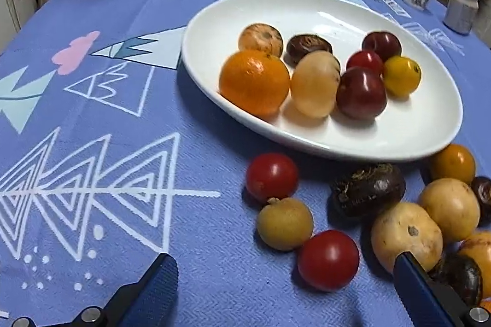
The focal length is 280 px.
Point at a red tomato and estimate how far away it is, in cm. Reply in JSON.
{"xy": [330, 257], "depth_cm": 13.0}
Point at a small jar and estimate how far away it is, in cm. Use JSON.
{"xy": [463, 8], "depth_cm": 41.6}
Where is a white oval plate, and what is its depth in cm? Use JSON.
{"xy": [414, 128], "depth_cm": 22.2}
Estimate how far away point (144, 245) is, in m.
0.14
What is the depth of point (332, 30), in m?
0.30
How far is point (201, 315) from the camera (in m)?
0.12
